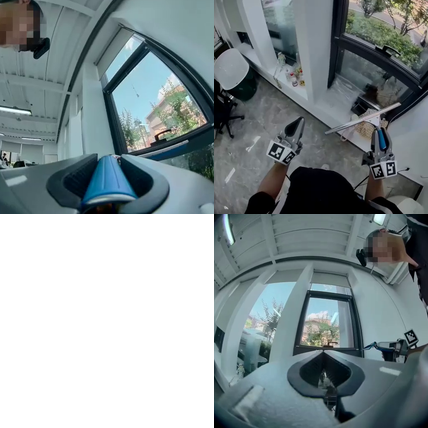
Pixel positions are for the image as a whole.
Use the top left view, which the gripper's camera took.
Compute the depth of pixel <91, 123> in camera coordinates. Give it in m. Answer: Approximately 0.734 meters.
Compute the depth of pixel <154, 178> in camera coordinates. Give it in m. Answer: Approximately 0.039 meters.
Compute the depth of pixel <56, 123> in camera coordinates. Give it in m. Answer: Approximately 3.182 meters.
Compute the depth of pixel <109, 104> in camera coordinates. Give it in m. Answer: Approximately 0.950 meters.
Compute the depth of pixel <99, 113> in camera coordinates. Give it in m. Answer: Approximately 0.849 meters.
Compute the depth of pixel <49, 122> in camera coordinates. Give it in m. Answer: Approximately 3.033 meters.
